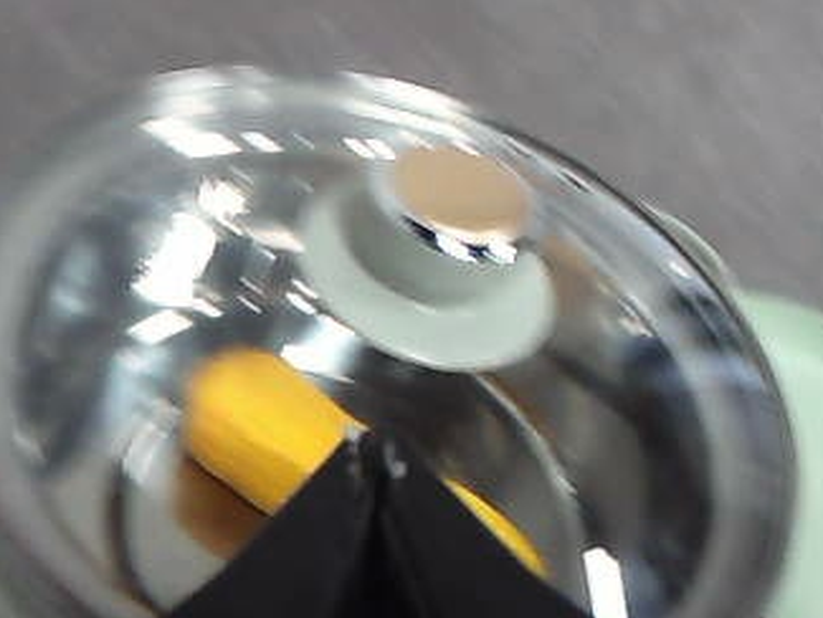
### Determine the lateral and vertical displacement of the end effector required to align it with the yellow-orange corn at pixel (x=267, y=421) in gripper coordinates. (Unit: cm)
Left by 3.2 cm / down by 10.2 cm.

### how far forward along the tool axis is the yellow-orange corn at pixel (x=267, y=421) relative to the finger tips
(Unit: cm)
19.0 cm.

